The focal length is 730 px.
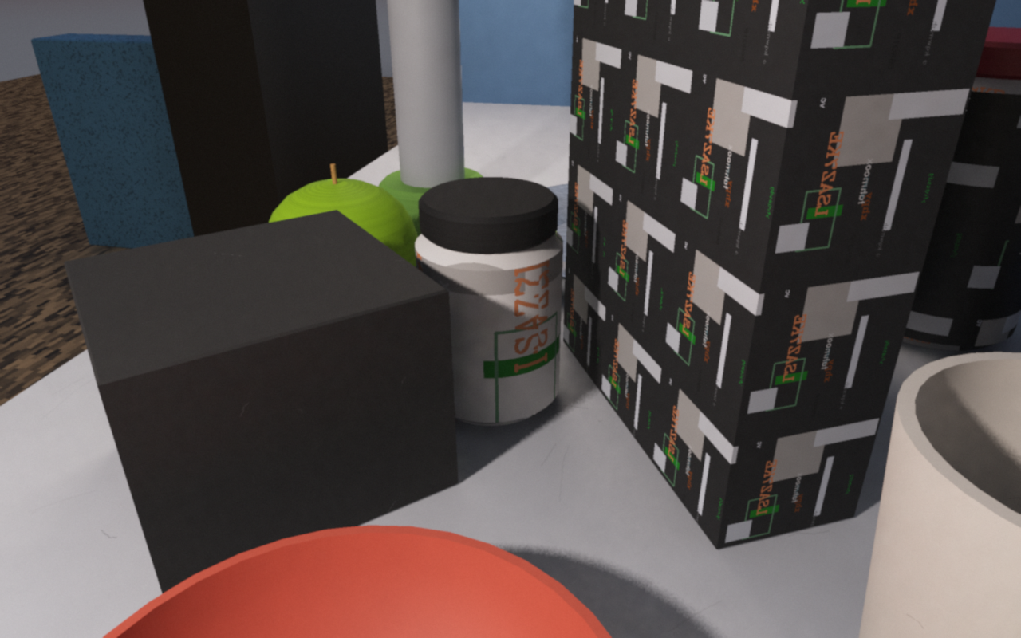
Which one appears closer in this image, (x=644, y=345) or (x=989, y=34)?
(x=644, y=345)

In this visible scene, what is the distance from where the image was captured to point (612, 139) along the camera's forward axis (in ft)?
0.950

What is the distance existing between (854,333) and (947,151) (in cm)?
5.8

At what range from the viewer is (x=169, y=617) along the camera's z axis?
18.6cm

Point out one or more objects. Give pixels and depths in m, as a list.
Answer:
- box (268, 383): 0.222 m

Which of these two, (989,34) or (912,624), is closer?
(912,624)

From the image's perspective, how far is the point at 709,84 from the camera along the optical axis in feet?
0.714

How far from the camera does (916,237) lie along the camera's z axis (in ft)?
0.703

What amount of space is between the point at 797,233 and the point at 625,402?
0.130 meters

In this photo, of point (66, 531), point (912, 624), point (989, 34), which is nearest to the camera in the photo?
point (912, 624)

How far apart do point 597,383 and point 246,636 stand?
7.57 inches

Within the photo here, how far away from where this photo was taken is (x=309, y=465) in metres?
0.242

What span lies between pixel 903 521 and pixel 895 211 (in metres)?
0.109

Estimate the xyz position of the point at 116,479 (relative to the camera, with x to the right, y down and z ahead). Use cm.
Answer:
(-15.6, 6.3, 28.8)

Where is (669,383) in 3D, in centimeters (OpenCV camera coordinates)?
(5.9, 2.4, 27.0)

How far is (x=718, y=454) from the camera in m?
0.242

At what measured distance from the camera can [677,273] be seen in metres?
0.252

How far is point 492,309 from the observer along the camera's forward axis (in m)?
0.286
